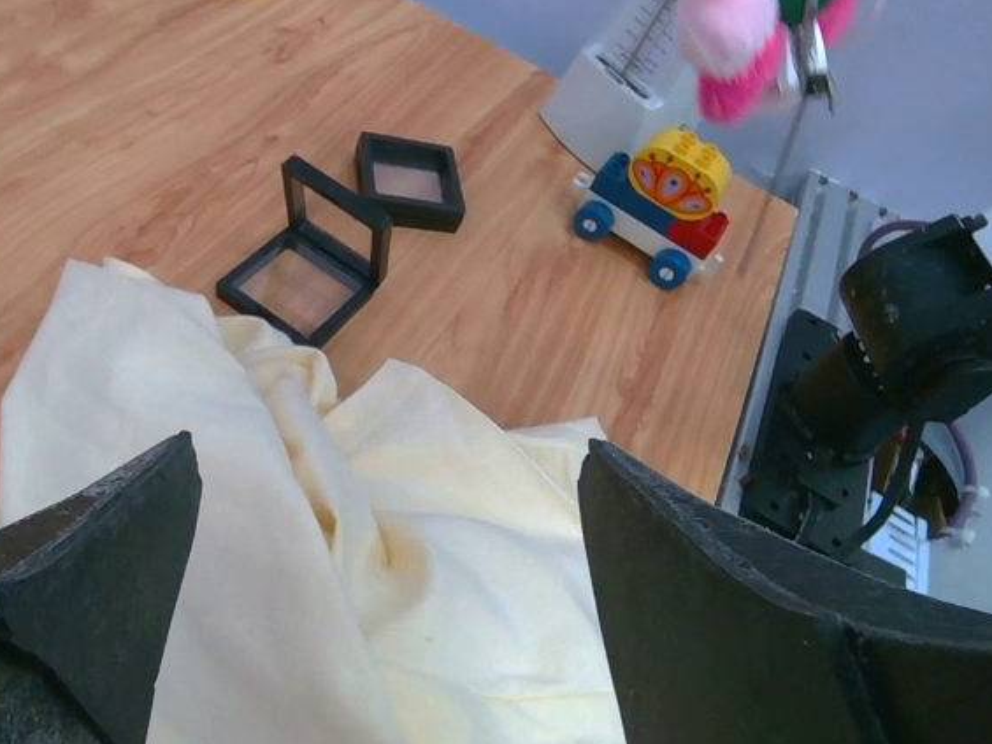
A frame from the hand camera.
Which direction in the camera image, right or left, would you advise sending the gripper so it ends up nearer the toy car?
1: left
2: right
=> 2
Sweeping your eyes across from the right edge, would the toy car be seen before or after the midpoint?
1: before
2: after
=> 1
